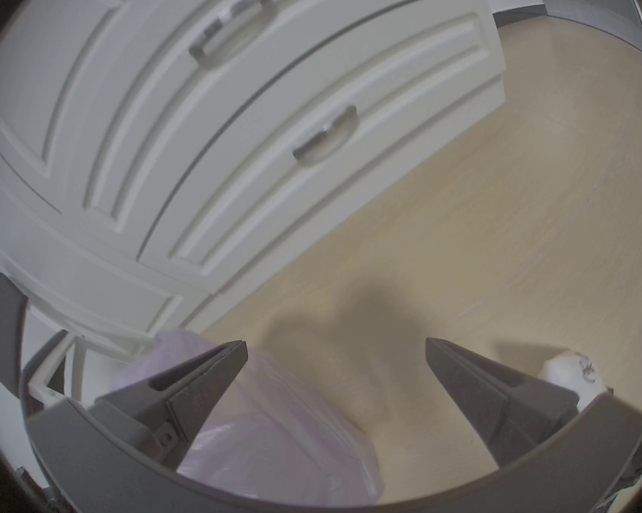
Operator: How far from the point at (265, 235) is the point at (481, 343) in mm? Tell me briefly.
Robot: approx 354 millimeters
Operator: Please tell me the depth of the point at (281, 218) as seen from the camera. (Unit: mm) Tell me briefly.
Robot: Depth: 327 millimeters.
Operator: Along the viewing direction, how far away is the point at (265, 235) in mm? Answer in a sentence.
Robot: It's about 342 millimeters away.
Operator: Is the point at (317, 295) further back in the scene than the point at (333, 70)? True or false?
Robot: True
